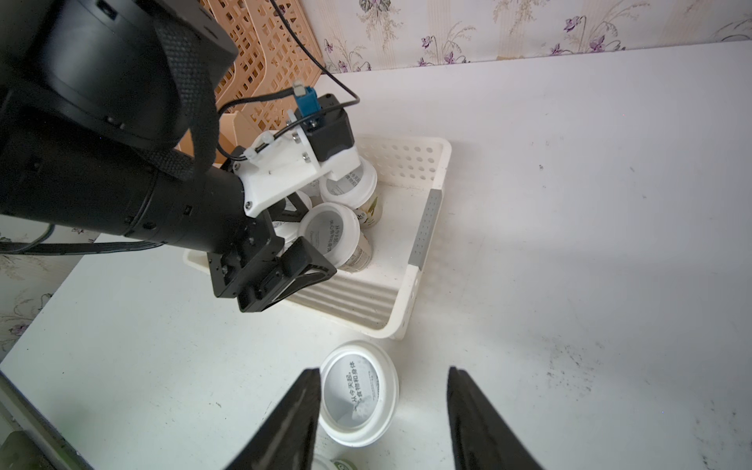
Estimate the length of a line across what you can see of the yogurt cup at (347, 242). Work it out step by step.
True size ≈ 9.2 cm
Endpoints: (310, 210), (369, 261)
Size in pixels = √((369 − 310)² + (261 − 210)²) = 78 px
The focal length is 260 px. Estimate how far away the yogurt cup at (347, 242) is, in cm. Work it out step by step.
Depth = focal length × true size / size in pixels = 260 × 9.2 / 78 = 30.7 cm
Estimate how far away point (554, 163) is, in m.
0.336
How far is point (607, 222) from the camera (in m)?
0.287
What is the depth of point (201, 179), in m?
0.167
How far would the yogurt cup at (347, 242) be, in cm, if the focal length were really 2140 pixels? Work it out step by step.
Depth = focal length × true size / size in pixels = 2140 × 9.2 / 78 = 252.4 cm
